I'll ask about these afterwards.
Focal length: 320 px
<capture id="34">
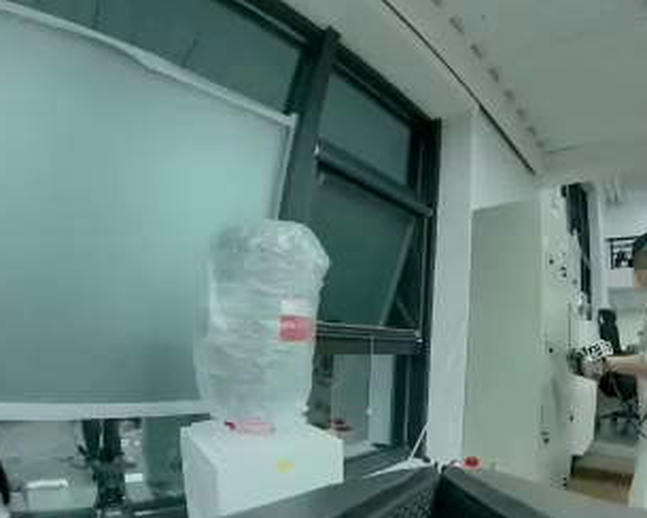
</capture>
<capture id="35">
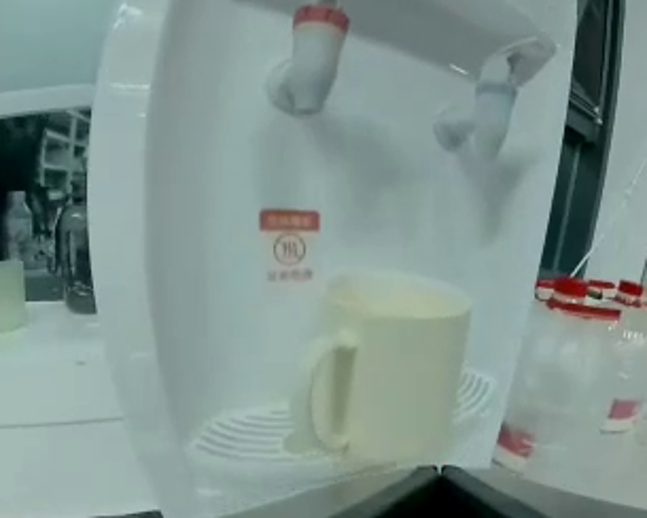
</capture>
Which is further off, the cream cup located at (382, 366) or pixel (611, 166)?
pixel (611, 166)
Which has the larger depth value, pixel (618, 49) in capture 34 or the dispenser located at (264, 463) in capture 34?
pixel (618, 49) in capture 34
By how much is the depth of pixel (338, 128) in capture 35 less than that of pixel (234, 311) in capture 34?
0.49 m
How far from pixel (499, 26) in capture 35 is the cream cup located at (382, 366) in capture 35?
0.23 m
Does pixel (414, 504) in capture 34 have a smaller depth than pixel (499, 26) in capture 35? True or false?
true
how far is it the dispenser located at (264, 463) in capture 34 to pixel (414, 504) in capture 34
0.63 m
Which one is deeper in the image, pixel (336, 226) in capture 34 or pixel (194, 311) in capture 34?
pixel (336, 226) in capture 34
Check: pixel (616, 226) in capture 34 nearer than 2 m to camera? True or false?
false
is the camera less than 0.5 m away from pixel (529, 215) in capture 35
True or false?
true
